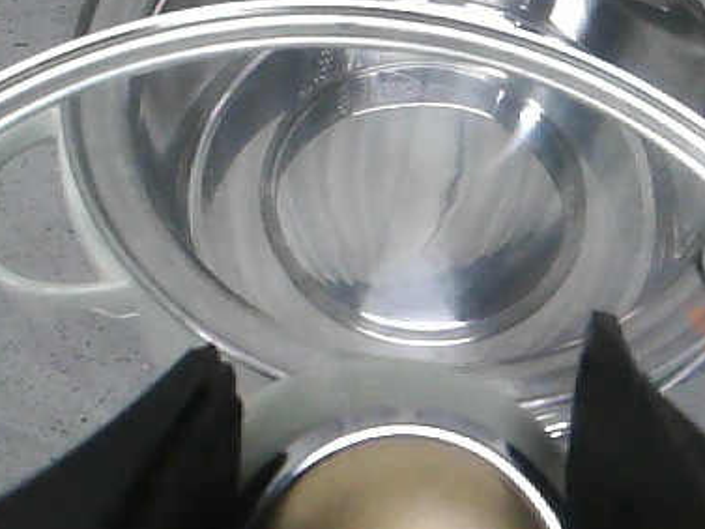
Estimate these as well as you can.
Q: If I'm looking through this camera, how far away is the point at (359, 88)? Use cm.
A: 38
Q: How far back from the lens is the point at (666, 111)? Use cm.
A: 17
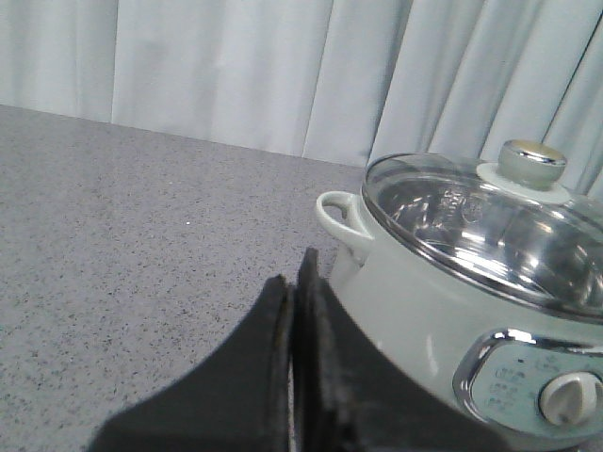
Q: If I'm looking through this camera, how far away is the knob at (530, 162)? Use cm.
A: 33
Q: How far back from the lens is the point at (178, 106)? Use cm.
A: 76
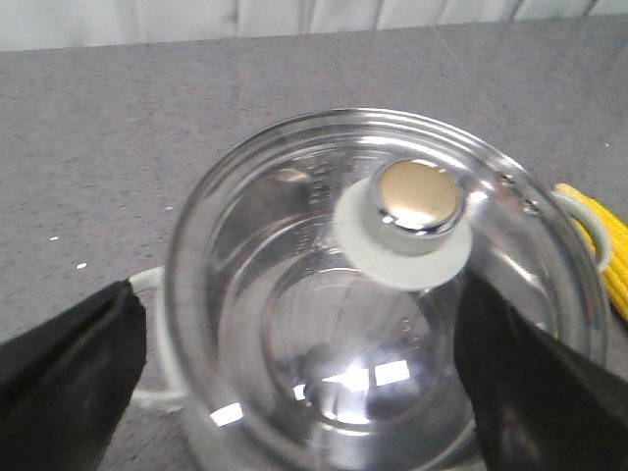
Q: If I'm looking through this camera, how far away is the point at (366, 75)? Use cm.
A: 60
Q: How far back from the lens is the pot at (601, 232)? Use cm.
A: 31
